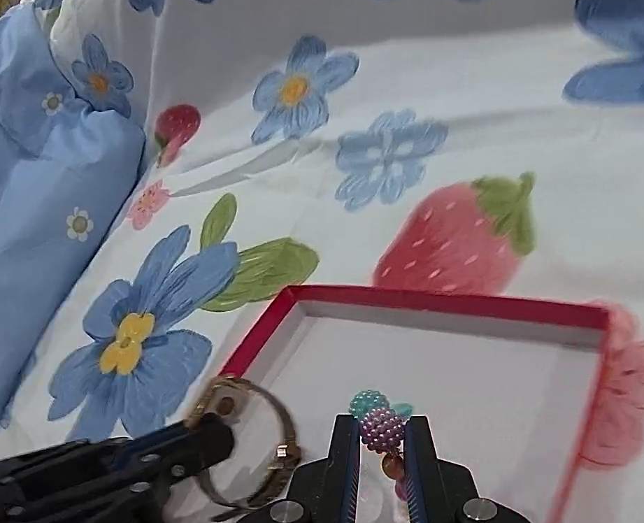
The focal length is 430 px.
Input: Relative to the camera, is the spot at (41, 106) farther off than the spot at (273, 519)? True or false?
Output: True
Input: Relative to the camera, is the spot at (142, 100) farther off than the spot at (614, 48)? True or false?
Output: True
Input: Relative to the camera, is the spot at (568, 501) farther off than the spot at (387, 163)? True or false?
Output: False
